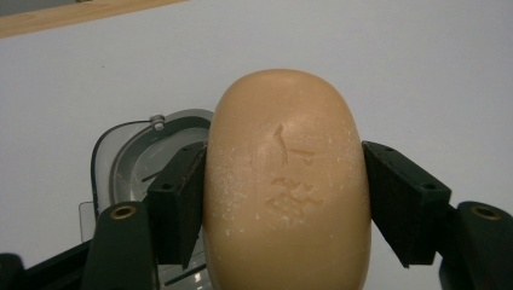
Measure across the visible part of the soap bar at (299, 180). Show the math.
True size ≈ 5.1 cm
Edges: (205, 180), (365, 180)
Size in pixels = 365 - 205 = 160 px
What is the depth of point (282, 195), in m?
0.073
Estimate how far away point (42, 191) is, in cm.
18.9
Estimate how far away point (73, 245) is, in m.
0.172
